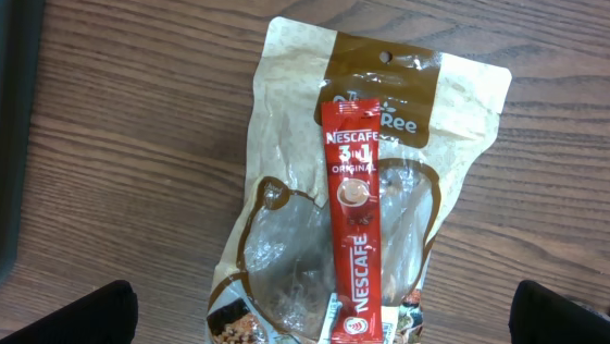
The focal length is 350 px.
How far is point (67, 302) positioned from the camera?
270 mm

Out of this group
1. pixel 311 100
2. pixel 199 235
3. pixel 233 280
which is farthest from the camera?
pixel 199 235

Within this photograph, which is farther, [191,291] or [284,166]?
[191,291]

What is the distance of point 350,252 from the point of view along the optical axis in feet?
0.677

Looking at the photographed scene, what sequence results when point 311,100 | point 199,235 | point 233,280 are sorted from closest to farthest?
point 311,100 < point 233,280 < point 199,235

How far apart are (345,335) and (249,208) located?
0.329 ft

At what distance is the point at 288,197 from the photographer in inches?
8.84

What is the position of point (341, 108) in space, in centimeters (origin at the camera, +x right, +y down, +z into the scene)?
(2.1, -3.6, 20.2)

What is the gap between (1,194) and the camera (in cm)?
24.1

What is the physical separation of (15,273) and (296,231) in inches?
8.67

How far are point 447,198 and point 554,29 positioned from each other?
4.93 inches

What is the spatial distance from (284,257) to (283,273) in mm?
11

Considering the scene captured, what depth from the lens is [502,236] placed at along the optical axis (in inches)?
9.32

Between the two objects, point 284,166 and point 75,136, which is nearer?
point 284,166

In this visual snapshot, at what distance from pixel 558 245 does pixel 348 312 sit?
6.06 inches

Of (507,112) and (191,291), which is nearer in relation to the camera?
(507,112)

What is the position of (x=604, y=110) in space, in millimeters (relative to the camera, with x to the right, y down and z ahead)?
(194, -40, 220)

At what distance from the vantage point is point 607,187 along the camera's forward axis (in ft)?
0.743

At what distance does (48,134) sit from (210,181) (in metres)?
0.119

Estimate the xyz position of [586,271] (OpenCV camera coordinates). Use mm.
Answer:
(196, 69, 236)

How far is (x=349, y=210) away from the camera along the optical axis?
0.204 m

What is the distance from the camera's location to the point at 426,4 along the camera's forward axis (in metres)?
0.220

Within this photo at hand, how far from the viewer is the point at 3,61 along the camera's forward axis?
0.689 ft
